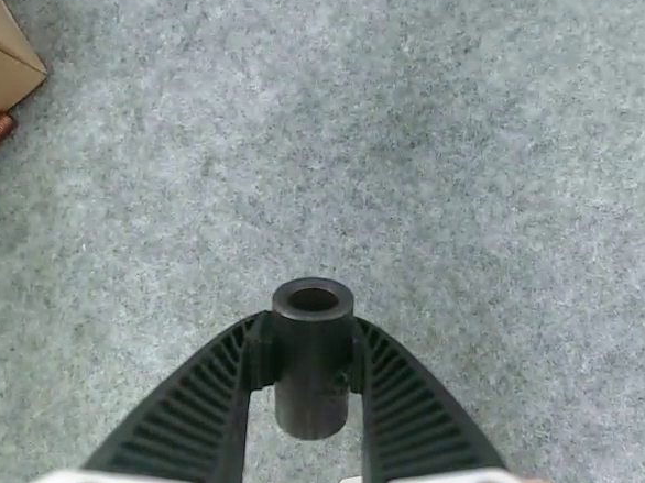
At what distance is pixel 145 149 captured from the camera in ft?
0.906

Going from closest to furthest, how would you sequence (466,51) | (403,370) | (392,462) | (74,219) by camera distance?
1. (392,462)
2. (403,370)
3. (466,51)
4. (74,219)

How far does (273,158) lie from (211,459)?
0.197 meters

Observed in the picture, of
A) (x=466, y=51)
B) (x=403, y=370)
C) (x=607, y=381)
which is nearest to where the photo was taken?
(x=403, y=370)

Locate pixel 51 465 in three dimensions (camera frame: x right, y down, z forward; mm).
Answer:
(-145, 120, 268)

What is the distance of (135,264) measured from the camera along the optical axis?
27.1 cm

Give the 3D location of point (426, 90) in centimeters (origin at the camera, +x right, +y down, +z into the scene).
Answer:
(5.4, -7.8, 25.5)

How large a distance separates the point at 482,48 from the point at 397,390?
210 millimetres

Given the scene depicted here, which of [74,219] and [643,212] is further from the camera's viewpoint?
[74,219]

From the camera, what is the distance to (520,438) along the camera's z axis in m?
0.233

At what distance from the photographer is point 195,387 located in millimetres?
101

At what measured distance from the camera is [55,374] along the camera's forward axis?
0.272 meters

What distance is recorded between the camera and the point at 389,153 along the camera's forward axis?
0.255 meters

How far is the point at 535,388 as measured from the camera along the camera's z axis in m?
0.234

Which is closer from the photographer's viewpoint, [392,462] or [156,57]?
[392,462]

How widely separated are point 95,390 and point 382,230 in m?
0.174

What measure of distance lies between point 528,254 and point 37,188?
0.266 meters

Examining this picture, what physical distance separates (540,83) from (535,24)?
0.100ft

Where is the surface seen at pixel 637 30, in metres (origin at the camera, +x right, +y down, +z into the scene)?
(0.156, -0.105, 0.242)

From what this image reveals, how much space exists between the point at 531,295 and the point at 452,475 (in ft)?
0.590

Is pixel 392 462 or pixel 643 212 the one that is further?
pixel 643 212

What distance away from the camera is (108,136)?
0.920 ft

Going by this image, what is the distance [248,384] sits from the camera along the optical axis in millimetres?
114
